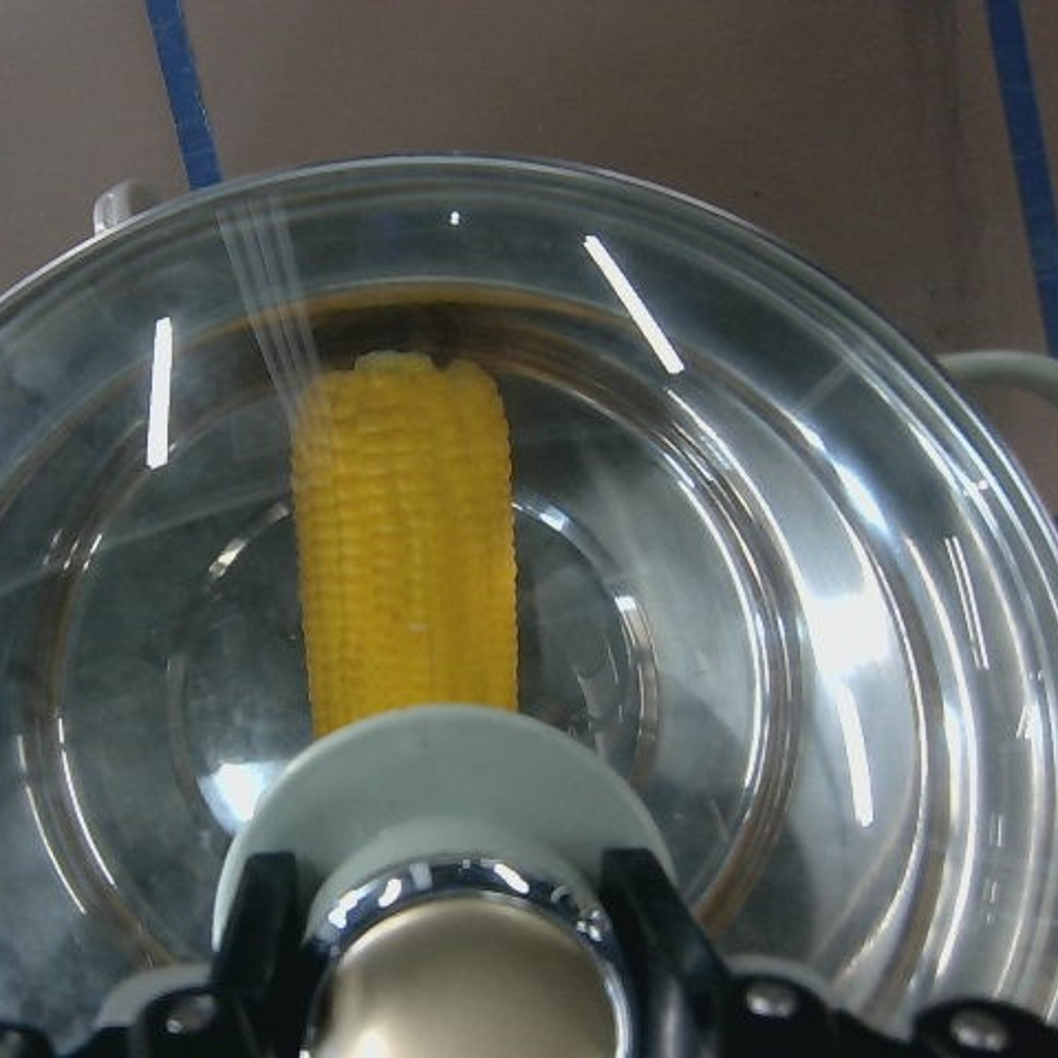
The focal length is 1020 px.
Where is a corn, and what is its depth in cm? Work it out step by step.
Position in the image: (402, 490)
Edges: (299, 547), (512, 532)
Apparent span = √((512 − 299)² + (547 − 532)²) = 214 px
Actual span ≈ 4.9 cm
Depth = focal length × actual span / apparent span = 1020 × 4.9 / 214 = 23.4 cm
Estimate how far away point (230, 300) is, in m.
0.201
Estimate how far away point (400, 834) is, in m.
0.141
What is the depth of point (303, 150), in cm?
30.4
